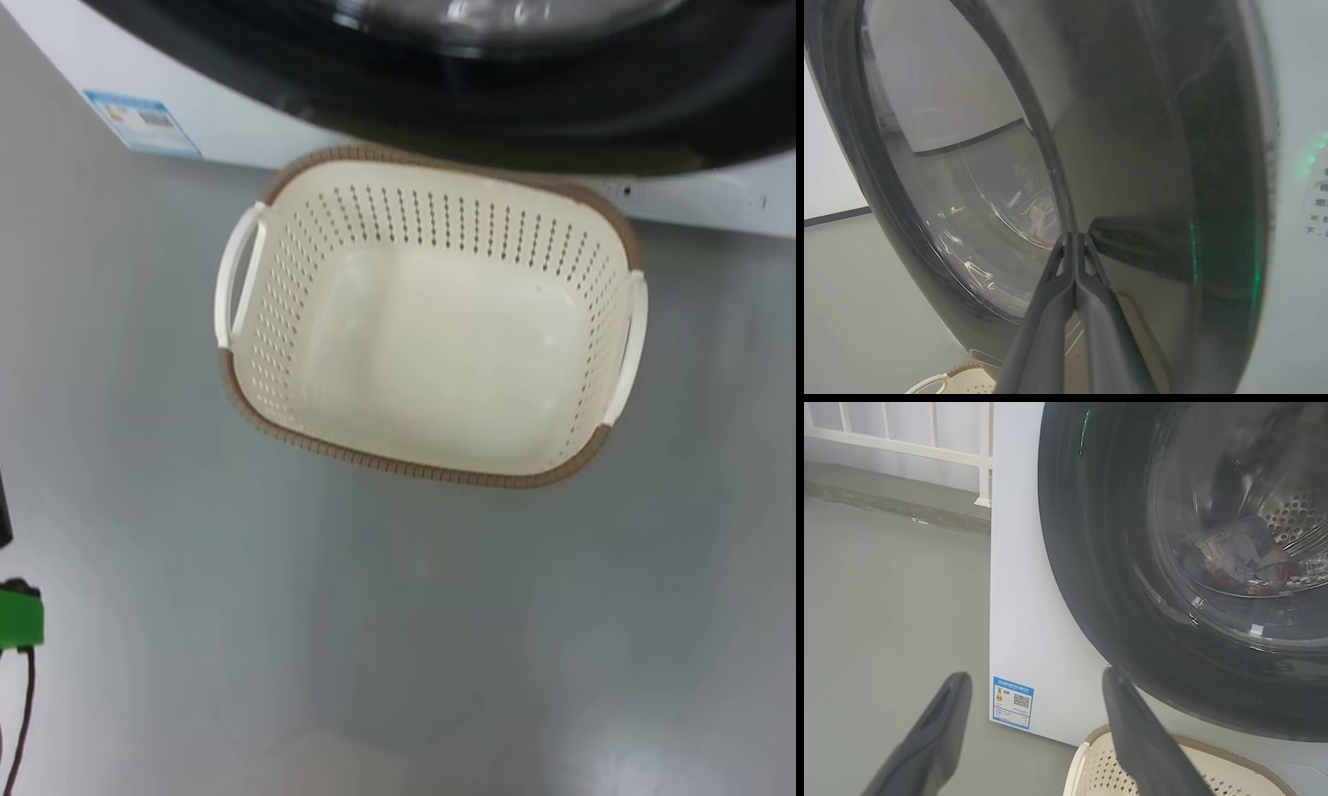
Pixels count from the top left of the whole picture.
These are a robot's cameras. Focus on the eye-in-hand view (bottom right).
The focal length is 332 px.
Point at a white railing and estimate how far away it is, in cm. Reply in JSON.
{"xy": [889, 440], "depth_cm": 101.4}
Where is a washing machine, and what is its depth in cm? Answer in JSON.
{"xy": [1033, 608], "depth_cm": 40.1}
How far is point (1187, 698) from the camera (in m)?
0.361
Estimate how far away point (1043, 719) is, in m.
0.520
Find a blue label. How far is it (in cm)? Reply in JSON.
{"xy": [1014, 700], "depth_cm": 51.6}
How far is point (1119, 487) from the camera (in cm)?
29.4
